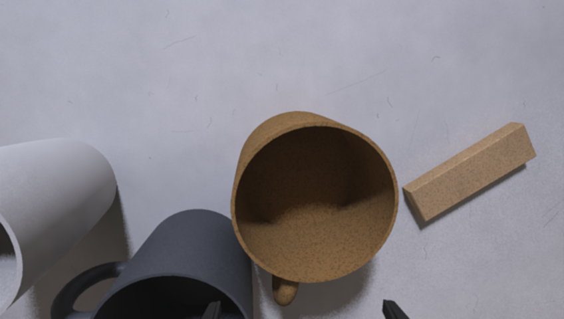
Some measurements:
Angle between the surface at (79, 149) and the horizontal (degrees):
86 degrees
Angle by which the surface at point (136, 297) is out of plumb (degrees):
2 degrees
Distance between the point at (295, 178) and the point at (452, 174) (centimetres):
10.8 cm
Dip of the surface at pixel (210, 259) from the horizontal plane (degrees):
90 degrees
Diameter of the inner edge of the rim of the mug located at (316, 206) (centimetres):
7.9 cm
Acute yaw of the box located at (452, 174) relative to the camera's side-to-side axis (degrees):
31 degrees
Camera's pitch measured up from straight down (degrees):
14 degrees
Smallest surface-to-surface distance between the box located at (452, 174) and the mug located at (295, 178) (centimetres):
3.6 cm
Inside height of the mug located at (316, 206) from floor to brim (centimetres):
6.3 cm
